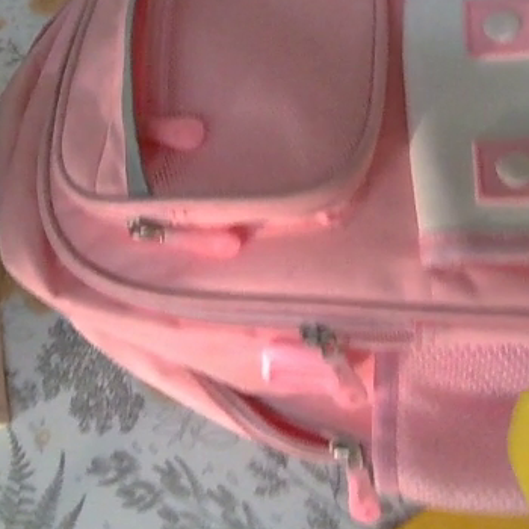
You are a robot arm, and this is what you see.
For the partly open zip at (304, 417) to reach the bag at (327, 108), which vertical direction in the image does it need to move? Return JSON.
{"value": "up"}
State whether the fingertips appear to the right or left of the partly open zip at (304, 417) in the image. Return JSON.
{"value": "left"}
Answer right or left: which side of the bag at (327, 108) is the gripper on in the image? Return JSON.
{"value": "left"}
